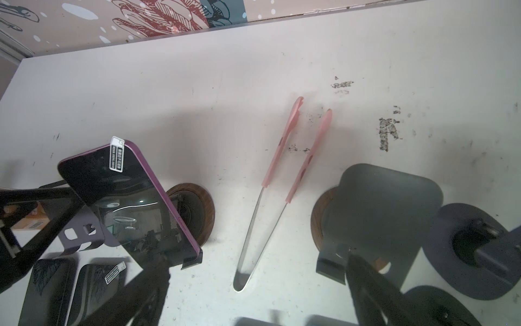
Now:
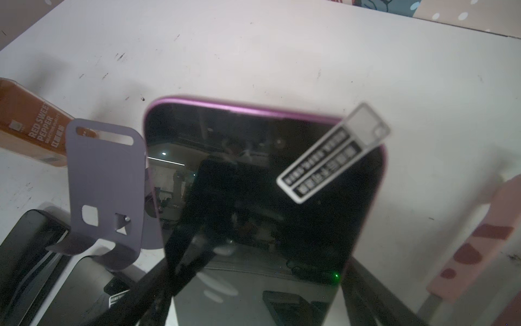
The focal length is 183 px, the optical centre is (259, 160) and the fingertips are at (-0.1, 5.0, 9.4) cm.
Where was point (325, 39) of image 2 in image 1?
[191, 64]
